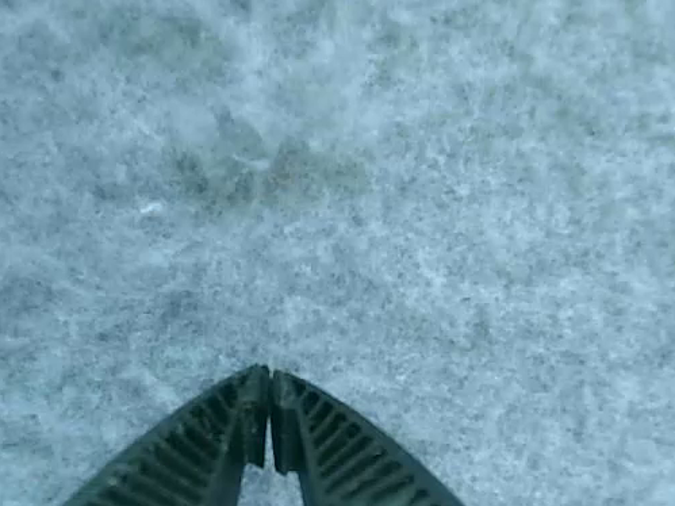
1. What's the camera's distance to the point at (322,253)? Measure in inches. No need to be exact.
6 in
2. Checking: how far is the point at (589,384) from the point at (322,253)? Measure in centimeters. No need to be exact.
7 cm
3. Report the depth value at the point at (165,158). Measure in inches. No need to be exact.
6 in
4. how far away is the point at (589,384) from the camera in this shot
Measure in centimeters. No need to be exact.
14 cm
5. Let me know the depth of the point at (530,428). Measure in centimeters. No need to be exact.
14 cm
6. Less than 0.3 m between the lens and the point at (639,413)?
Yep
